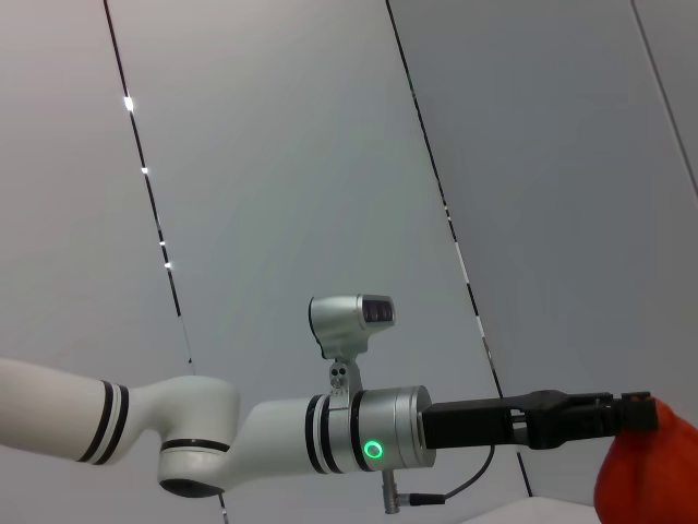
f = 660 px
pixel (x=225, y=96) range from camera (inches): 36.9
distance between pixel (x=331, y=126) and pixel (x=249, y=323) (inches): 12.4
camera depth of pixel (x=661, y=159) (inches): 24.9
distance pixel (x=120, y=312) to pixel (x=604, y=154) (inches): 23.7
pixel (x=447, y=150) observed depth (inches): 37.7
